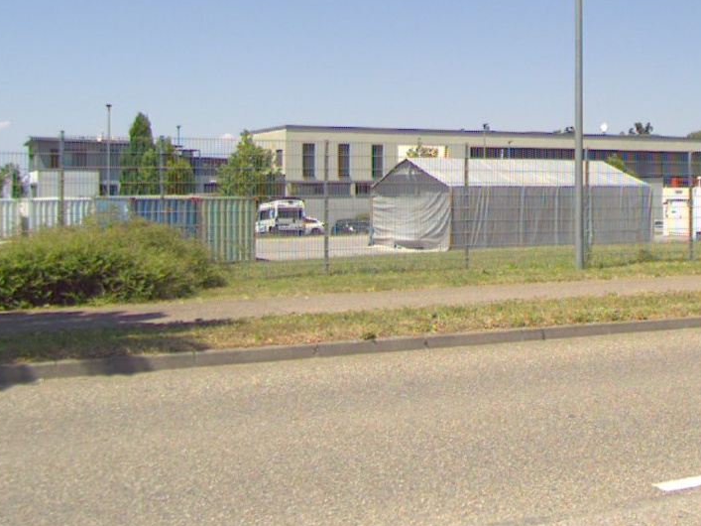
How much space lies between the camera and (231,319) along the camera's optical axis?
8.79 meters

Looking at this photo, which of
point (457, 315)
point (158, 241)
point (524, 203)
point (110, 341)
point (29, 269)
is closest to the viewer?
point (110, 341)

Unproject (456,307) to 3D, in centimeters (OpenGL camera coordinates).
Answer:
(103, -40, -936)

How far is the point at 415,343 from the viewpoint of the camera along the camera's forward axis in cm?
845

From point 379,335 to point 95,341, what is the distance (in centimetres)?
228

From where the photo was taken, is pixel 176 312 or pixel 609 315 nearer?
pixel 609 315

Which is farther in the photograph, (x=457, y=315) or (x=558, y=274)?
(x=558, y=274)

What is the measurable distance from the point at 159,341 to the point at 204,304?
3.14 m

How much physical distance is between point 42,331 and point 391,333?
110 inches

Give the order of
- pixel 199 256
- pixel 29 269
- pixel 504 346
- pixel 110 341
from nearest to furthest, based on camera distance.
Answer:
pixel 110 341 < pixel 504 346 < pixel 29 269 < pixel 199 256

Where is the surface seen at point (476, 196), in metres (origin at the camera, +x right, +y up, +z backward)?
(5.81, 2.97, -44.26)

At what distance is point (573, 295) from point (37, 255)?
6.09 m

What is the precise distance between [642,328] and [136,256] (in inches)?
243

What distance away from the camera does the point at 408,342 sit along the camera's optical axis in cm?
830

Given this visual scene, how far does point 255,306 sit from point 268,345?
77.7 inches

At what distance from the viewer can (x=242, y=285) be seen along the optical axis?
503 inches

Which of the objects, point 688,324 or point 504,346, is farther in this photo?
point 688,324

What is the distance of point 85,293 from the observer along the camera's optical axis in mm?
11797

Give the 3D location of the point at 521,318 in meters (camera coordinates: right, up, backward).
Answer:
(1.60, -0.49, -9.07)

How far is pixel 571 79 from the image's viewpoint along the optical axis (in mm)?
15889

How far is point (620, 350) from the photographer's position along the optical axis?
8.06m

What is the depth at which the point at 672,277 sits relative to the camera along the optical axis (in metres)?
13.4

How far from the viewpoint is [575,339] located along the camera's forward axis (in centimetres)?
854
